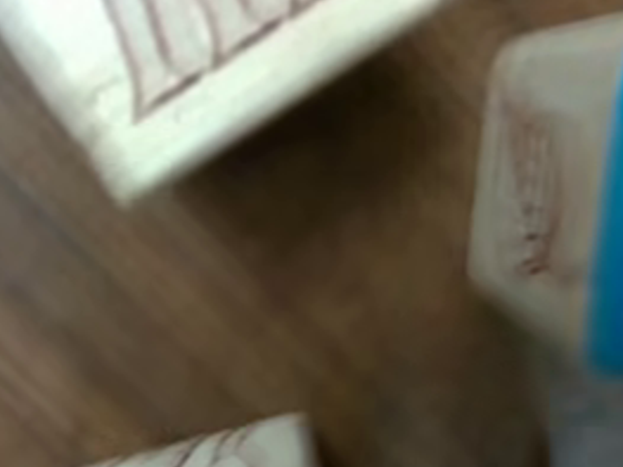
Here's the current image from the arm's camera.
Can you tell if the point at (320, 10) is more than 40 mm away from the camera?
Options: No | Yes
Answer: Yes
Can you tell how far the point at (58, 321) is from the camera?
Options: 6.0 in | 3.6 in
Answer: 3.6 in
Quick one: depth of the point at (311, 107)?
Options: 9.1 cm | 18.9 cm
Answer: 9.1 cm
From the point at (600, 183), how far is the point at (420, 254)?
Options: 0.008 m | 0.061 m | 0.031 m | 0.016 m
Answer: 0.031 m
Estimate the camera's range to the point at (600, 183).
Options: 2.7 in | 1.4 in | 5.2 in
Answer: 2.7 in
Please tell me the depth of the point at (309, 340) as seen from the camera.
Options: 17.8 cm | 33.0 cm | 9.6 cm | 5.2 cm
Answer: 9.6 cm
